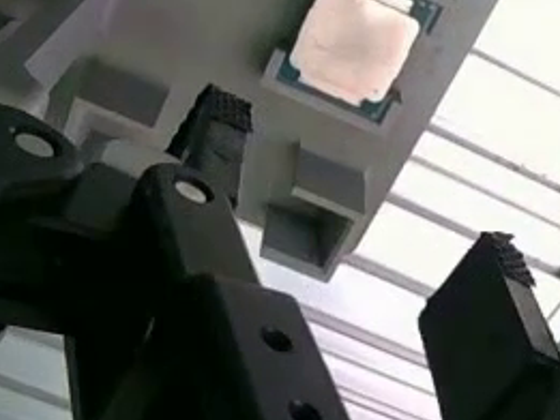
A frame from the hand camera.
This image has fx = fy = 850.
Quick one: depth of pixel (65, 399), in cm? Answer in JSON.
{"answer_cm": 47.5}
What is the distance between pixel (410, 262) and pixel (496, 343), measured point to point, in cm? Answer in JSON.
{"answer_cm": 28.1}
Is pixel (496, 343) at less than 11 centimeters from the camera? Answer in JSON.
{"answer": false}
